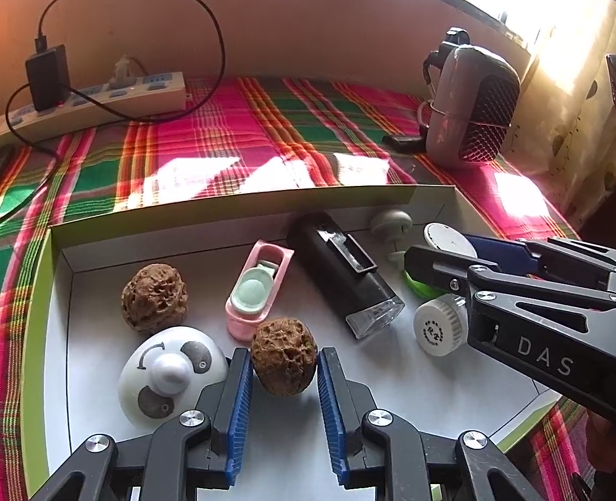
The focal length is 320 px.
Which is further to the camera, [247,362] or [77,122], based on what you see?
[77,122]

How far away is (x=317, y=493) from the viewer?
9.2cm

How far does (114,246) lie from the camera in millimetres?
132

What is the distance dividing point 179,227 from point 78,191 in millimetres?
109

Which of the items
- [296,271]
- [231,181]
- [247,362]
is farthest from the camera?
[231,181]

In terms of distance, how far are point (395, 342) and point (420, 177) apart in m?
0.17

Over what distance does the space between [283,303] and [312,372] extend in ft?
0.15

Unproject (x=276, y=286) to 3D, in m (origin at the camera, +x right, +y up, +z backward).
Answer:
(-0.013, -0.015, -0.130)

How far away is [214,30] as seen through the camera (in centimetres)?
32.6

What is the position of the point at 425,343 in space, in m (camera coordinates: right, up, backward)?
(0.058, -0.045, -0.142)

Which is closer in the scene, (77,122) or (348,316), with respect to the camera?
(348,316)

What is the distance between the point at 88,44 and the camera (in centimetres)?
26.5

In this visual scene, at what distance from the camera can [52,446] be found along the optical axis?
0.216ft

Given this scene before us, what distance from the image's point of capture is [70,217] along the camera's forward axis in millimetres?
158

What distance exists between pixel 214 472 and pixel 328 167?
0.714 feet

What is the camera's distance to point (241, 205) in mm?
147

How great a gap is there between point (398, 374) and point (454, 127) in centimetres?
23.0

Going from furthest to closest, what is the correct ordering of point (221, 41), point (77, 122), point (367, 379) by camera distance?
point (221, 41), point (77, 122), point (367, 379)

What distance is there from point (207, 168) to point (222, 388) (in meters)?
0.17

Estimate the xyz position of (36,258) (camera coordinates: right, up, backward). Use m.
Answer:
(-0.156, -0.001, -0.133)

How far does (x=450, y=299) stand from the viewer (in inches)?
5.42

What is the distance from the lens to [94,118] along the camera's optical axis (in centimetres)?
24.0

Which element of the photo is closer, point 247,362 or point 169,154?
point 247,362
